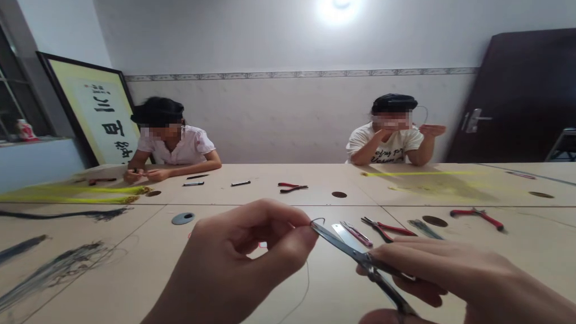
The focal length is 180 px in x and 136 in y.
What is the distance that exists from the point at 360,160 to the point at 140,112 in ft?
4.01

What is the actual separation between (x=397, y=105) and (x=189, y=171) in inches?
47.11

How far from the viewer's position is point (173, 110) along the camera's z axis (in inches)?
33.07

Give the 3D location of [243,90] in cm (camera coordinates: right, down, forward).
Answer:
(-49.7, -104.6, 188.4)

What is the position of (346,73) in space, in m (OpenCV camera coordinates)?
(0.591, -1.192, 1.813)

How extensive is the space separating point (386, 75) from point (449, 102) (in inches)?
30.70

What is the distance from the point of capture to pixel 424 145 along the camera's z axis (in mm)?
961

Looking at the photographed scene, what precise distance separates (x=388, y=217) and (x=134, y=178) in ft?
3.35

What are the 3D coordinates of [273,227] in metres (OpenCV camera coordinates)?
(-0.010, 0.058, 0.123)

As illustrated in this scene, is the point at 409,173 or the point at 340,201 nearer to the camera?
the point at 340,201

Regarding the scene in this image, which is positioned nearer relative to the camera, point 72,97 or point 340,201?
point 340,201

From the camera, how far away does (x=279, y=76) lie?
180.7cm

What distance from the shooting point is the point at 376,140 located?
974 mm

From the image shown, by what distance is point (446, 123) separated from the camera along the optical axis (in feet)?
7.11

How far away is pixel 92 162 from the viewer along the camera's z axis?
5.259ft

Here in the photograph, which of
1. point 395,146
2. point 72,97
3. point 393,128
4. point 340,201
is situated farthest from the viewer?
point 72,97

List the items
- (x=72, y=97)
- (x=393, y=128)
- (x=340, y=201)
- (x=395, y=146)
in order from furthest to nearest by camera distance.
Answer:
(x=72, y=97) > (x=395, y=146) > (x=393, y=128) > (x=340, y=201)

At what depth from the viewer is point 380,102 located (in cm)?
101.2

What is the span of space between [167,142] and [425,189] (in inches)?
50.93

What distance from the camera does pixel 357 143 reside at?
45.56 inches

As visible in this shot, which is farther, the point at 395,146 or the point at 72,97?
the point at 72,97

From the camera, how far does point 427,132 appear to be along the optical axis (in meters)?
0.88

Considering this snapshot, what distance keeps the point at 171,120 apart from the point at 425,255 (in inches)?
42.28
